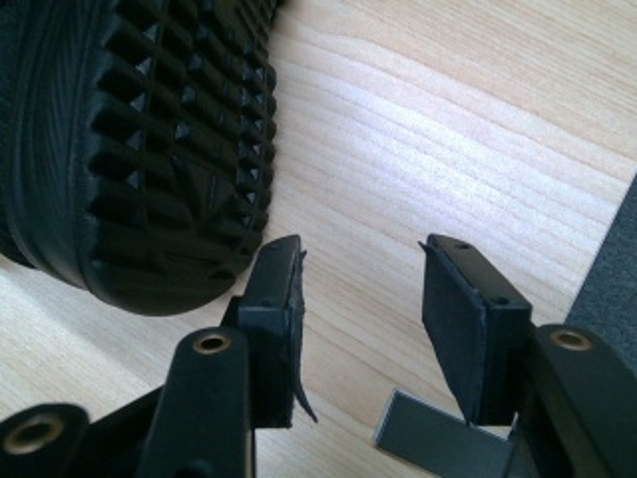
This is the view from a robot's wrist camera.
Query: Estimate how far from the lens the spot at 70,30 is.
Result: The camera depth at the spot at 70,30 is 101 mm.
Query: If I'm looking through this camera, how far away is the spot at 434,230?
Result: The distance from the camera to the spot at 434,230 is 170 mm.
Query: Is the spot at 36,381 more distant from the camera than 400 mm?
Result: no
